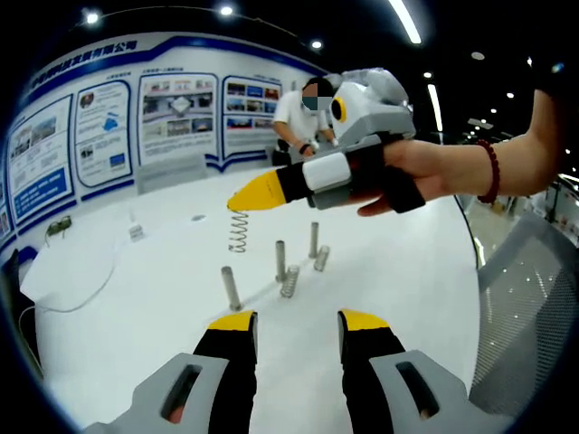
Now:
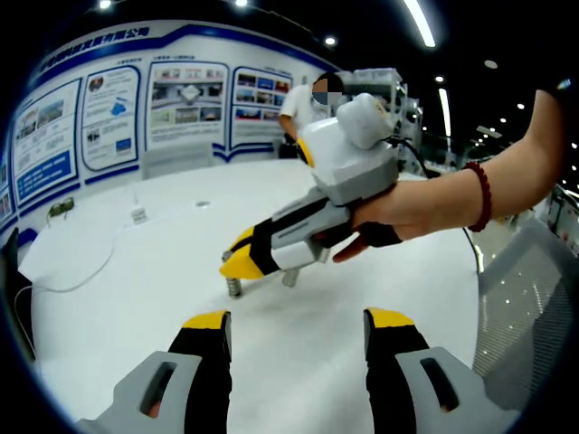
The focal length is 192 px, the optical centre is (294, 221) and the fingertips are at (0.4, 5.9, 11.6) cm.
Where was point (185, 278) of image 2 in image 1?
[187, 293]
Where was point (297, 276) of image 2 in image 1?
[295, 285]
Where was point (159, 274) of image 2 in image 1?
[161, 291]
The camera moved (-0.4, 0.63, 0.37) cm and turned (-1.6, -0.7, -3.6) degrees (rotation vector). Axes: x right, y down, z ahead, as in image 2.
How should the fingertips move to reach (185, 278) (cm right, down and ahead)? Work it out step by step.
Match in image 1: (187, 293)
Lens distortion: too large to triangulate
Depth ≈ 21.7 cm
Right of the camera ≈ -14.3 cm
Down from the camera ≈ 7.4 cm
From the fingertips = (right, down, depth) - fingertips = (-14.3, 7.4, 21.7) - (0.4, 5.9, 11.6) = (-14.7, 1.5, 10.1) cm
Is that point where the fingertips would close? no
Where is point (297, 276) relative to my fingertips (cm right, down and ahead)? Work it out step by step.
Match in image 1: (295, 285)
Lens distortion: small
Without the rotation = (295, 285) rotated by (1.6, 0.7, 3.6) degrees = (294, 279)
Disparity in x = 294 - 297 = -3 px, too small to triangulate
Depth ≈ 24.3 cm
Right of the camera ≈ 0.5 cm
Down from the camera ≈ 7.1 cm
From the fingertips = (right, down, depth) - fingertips = (0.5, 7.1, 24.3) - (0.4, 5.9, 11.6) = (0.1, 1.2, 12.7) cm
Is that point where the fingertips would close? no
